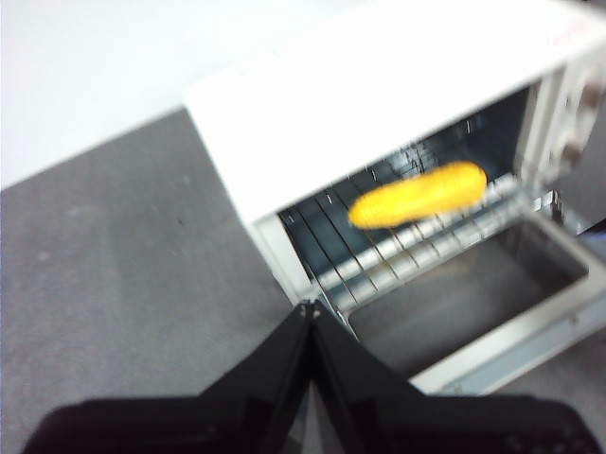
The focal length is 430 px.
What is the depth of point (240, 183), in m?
0.344
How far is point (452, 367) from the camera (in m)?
0.380
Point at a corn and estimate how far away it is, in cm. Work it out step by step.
Position in the image: (453, 186)
Edges: (349, 220), (485, 176)
Size in pixels = √((485 - 349)² + (220 - 176)²) = 143 px
True size ≈ 14.1 cm
Depth = focal length × true size / size in pixels = 430 × 14.1 / 143 = 42.4 cm
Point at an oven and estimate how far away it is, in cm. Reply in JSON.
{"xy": [394, 92], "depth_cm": 35.8}
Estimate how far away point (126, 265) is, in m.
0.595
